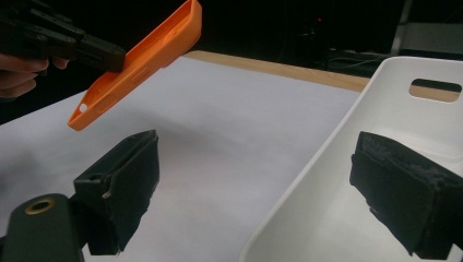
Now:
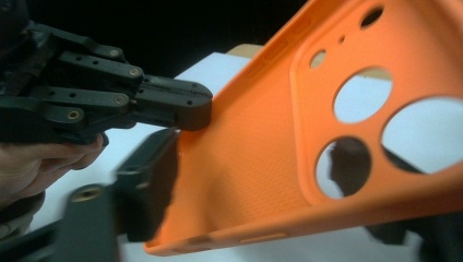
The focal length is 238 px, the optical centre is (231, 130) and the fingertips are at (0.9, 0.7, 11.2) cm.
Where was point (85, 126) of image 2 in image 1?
[46, 47]
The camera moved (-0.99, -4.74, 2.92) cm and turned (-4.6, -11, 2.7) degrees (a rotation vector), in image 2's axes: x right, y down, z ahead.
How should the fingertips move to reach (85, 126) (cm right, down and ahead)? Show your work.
Match in image 1: (46, 47)
Lens distortion: small
Corrected for the turn = (46, 47) rotated by (4.6, 11, -2.7) degrees = (103, 43)
Parallax in y = 43 - 126 = -83 px
Pixels from centre = 43 - 130 = -87 px
Depth = (focal length * move down - pixels from centre * move ahead) / parallax = (238 * (-4.74) - (-87) * 2.92) / (-83) = (-1128.12 - (-254.04)) / (-83) = -874.08 / (-83) = 10.5 cm
Right of the camera = (x - centre x) * depth / focal length = (85 - 231) * 10.5 / 238 = -6.4 cm
Down from the camera = (y - centre y) * depth / focal length = (126 - 130) * 10.5 / 238 = -0.2 cm
Offset = (right, down, depth) - fingertips = (-6.4, -0.2, 10.5) - (0.9, 0.7, 11.2) = (-7.3, -0.9, -0.7) cm
Between the fingers? no
